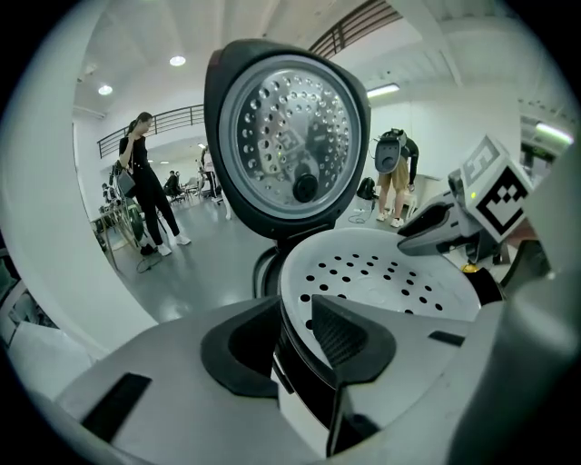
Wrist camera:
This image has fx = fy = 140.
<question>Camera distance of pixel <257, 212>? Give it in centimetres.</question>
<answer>Estimated at 16.9 cm.</answer>
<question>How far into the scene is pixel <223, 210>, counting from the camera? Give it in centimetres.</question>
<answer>The depth is 263.1 cm.</answer>
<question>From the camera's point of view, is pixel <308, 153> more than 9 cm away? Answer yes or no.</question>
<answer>Yes.</answer>
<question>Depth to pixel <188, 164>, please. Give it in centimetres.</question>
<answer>Somewhere near 386.0 cm.</answer>
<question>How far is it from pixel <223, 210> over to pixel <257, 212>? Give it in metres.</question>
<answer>They're about 2.861 m apart.</answer>
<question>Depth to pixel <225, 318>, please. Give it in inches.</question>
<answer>Estimated at 2.6 in.</answer>
